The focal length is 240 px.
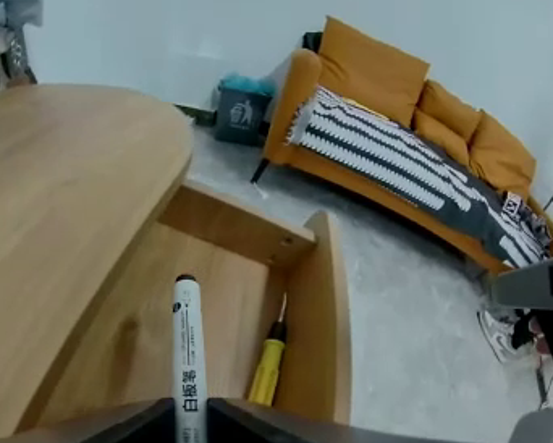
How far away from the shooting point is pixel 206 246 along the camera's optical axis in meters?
0.271

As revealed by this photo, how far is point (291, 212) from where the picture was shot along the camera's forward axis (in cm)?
102.6

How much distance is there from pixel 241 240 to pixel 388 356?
0.689 meters

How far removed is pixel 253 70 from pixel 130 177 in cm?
139.7

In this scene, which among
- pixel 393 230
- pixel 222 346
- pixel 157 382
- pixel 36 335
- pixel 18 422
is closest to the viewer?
pixel 18 422

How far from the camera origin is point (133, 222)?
0.401 ft

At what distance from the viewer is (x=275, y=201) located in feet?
3.430

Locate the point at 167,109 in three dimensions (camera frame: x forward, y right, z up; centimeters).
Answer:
(26.5, -11.7, 13.7)

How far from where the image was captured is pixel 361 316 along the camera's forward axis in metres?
0.763

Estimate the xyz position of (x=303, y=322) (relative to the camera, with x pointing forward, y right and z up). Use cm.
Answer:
(21.8, 2.8, -9.0)

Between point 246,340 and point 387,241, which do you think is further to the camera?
point 387,241

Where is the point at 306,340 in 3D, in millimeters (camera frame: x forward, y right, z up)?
(200, 30, -99)

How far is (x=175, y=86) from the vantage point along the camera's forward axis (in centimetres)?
128.9

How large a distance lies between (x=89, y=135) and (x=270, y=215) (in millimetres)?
191

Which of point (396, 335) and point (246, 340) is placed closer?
point (246, 340)

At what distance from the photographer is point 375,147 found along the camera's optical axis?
89.1cm

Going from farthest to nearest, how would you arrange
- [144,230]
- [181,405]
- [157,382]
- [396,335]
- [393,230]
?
[393,230]
[396,335]
[157,382]
[144,230]
[181,405]

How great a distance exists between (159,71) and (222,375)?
1.414 metres

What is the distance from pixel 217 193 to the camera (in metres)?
0.243

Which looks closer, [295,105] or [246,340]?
[246,340]

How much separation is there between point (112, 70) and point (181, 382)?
1.097 m

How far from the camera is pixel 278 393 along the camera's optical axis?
18.4 centimetres

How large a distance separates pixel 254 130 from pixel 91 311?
1.361m
